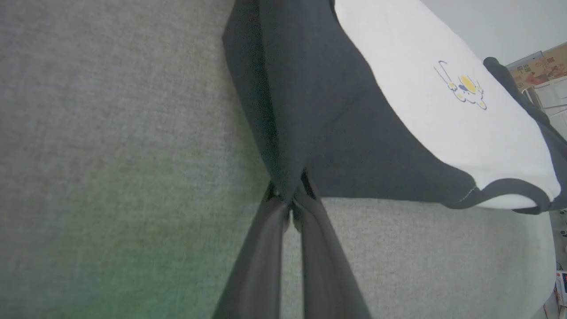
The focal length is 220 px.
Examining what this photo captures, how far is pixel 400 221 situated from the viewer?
6.97 inches

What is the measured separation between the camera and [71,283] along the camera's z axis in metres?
0.08

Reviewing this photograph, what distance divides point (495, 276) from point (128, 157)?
14.92 inches

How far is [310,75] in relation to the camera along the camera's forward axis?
0.14m

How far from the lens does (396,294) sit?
15.9 cm

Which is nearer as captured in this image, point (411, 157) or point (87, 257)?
point (87, 257)

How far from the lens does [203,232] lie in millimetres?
106

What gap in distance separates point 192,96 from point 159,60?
24 mm

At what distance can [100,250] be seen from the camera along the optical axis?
87mm

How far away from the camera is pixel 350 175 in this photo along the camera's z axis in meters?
0.15

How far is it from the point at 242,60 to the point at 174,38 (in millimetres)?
38

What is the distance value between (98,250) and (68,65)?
0.08 m

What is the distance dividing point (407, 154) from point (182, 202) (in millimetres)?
171

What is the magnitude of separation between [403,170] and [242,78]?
0.14 m

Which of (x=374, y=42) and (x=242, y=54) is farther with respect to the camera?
(x=374, y=42)

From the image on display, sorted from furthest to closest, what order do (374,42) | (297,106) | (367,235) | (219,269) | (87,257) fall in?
(374,42)
(367,235)
(297,106)
(219,269)
(87,257)

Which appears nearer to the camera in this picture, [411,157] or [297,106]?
[297,106]

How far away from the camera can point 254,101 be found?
5.12 inches

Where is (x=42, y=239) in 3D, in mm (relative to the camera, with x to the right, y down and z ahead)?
(-93, 34, 79)

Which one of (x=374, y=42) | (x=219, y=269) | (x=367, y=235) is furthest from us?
(x=374, y=42)

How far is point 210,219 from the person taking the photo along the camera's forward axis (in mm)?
108

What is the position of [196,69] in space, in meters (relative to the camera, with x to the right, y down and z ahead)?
(-0.048, -0.046, 0.119)

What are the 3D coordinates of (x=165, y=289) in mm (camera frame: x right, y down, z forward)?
(-52, 61, 95)
